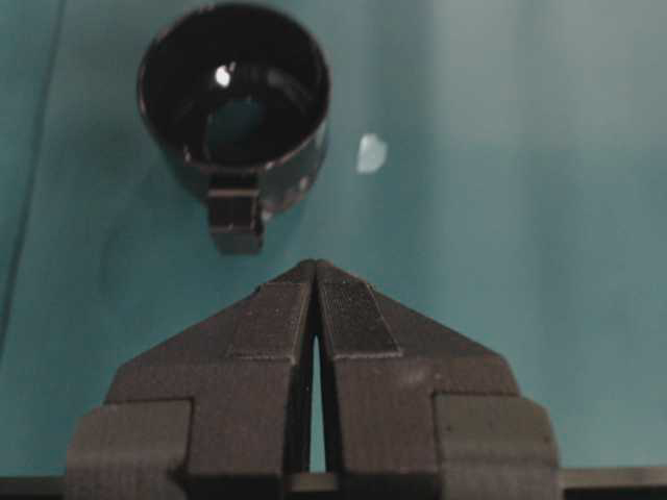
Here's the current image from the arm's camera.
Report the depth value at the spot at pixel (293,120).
About 301 mm from the camera.
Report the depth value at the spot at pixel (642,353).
About 281 mm from the camera.
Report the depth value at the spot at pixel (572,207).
About 300 mm from the camera.
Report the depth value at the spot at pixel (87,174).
About 303 mm from the camera.
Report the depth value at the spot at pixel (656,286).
About 290 mm from the camera.
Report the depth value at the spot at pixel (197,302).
About 285 mm from the camera.
